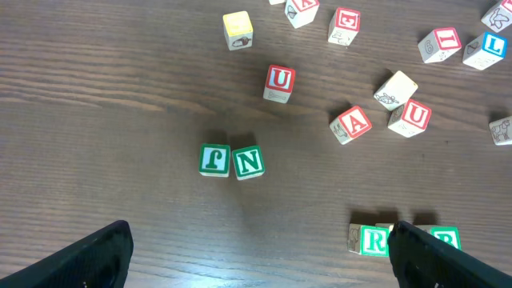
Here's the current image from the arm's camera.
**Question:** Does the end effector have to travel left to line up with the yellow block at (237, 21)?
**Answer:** Yes

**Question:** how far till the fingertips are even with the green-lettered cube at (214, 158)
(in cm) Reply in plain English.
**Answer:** The green-lettered cube at (214, 158) lies ahead of the gripper tips, along the gripper axis, by 16.2 cm.

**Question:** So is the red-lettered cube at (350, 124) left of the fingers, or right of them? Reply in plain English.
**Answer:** Measured against the claw, the red-lettered cube at (350, 124) lies right.

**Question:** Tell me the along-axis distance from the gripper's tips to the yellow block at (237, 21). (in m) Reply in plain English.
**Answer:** Looking down the gripper's axis, the fingertips are behind the yellow block at (237, 21) by 0.268 m.

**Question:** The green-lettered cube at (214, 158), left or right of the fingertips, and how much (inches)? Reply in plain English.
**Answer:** The left-right offset of the green-lettered cube at (214, 158) with respect to the end effector is 1.8 in left.

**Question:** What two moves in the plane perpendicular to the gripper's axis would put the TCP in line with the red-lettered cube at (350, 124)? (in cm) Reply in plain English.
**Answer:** To line the gripper up with the red-lettered cube at (350, 124) in its own frame, it should move 10.3 cm right and 3.4 cm down.

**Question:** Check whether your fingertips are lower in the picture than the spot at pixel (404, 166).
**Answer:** Yes.

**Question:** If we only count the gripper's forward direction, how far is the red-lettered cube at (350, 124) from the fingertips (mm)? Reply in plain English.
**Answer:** Depth-wise, along the approach, the red-lettered cube at (350, 124) lies in front of the fingers by 197 mm.

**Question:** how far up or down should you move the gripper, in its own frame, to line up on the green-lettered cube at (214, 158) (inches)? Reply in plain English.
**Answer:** The TCP, moving up or down in the gripper frame to center on the green-lettered cube at (214, 158), needs to go 2.3 in down.

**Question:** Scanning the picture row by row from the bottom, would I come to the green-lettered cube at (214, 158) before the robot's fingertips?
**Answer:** No.

